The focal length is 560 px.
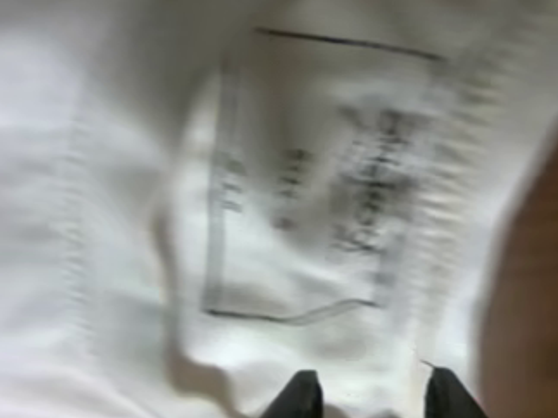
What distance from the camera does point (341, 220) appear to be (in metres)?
0.125

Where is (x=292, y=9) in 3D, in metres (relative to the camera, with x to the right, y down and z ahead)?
(0.003, -0.038, 0.107)

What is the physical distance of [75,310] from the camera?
14.0cm

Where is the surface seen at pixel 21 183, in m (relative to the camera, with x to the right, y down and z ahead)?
(-0.052, -0.005, 0.127)

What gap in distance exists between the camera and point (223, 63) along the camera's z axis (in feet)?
0.370

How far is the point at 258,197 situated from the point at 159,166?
0.070 ft

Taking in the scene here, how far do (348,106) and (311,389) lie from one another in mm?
57

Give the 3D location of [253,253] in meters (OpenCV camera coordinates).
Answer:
(-0.005, 0.010, 0.128)

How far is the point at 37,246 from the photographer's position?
13.3cm

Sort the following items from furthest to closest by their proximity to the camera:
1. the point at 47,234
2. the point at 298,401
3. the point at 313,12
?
the point at 47,234 → the point at 313,12 → the point at 298,401

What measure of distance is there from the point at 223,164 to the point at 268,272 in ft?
0.088

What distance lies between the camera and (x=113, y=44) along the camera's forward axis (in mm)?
113

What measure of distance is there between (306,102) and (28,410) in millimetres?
106

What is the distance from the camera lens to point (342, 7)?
0.106m

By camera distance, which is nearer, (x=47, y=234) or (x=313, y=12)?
(x=313, y=12)

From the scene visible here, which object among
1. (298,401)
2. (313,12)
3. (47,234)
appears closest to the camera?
(298,401)

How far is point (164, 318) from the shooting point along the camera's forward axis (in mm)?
137

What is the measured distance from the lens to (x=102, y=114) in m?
0.120

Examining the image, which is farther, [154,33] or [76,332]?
[76,332]

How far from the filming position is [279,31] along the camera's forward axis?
0.109 metres

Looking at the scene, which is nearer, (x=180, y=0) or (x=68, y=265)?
(x=180, y=0)

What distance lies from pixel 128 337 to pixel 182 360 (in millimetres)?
14
